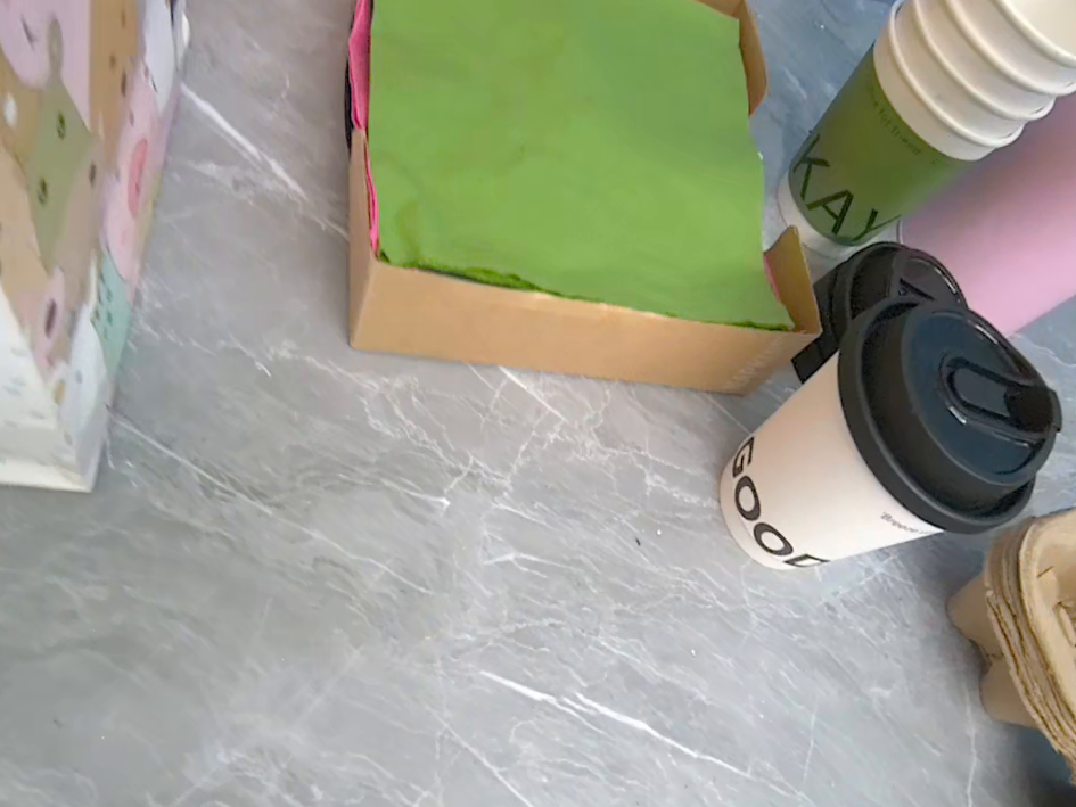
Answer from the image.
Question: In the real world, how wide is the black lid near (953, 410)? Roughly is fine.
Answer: 0.08 m.

